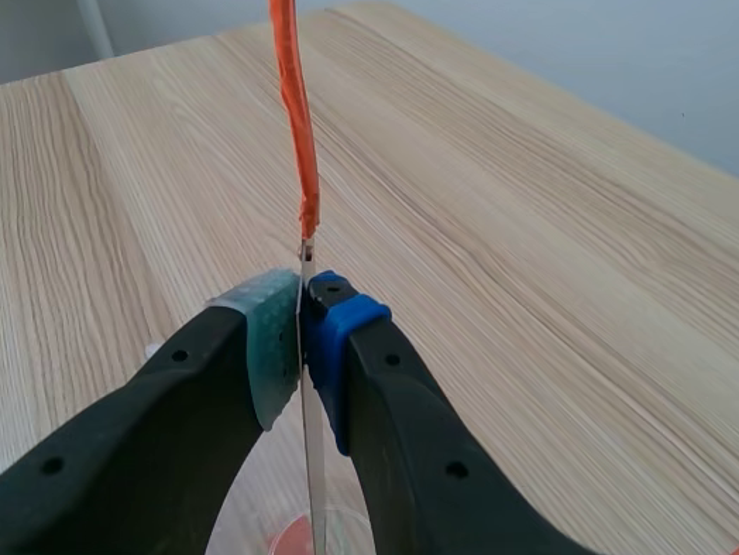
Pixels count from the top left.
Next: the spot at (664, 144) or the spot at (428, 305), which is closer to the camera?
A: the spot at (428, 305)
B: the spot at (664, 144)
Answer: A
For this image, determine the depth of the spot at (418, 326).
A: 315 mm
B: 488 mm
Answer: A
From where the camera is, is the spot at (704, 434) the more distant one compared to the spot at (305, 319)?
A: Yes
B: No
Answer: A
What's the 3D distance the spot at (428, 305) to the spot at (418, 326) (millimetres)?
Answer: 18 mm.
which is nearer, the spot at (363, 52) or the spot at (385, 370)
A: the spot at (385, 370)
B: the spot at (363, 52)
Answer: A
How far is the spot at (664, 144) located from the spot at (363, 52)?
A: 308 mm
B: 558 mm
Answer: A
